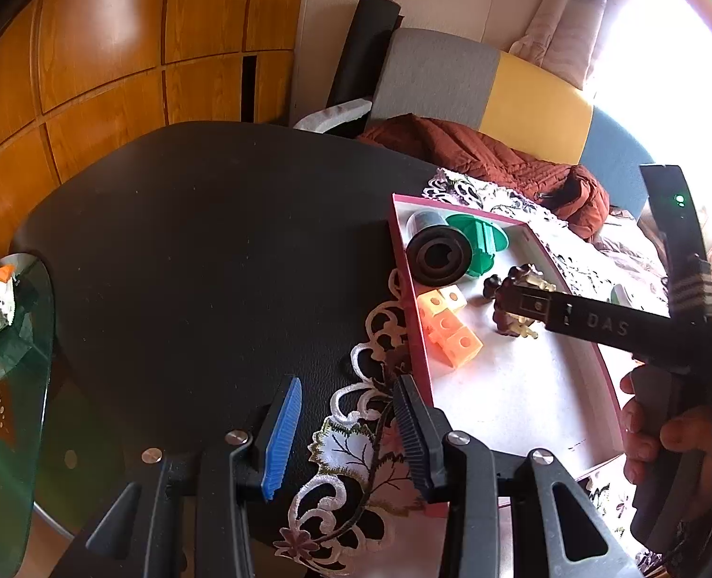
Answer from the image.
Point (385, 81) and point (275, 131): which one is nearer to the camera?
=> point (275, 131)
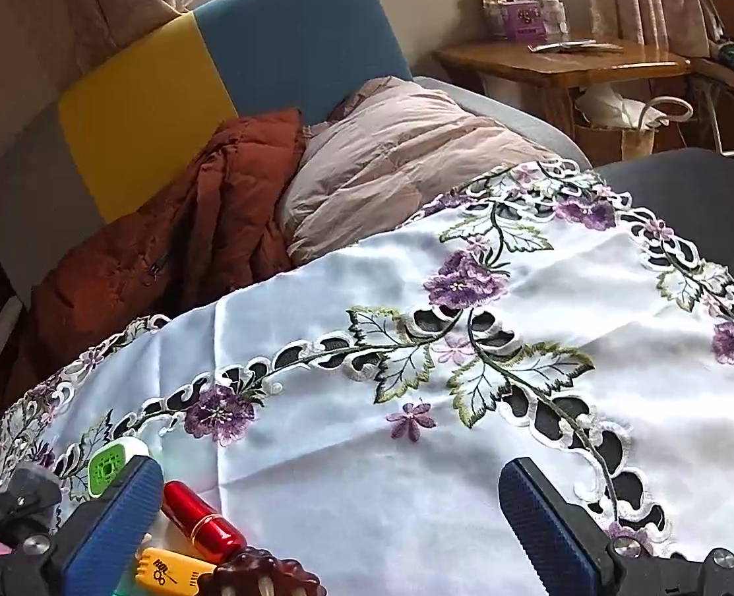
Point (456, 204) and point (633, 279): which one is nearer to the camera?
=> point (633, 279)
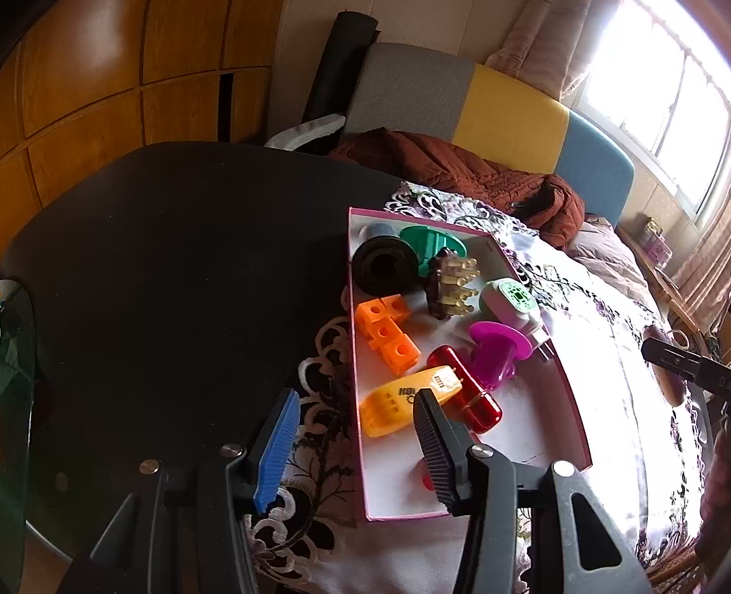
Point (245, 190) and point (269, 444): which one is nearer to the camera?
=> point (269, 444)
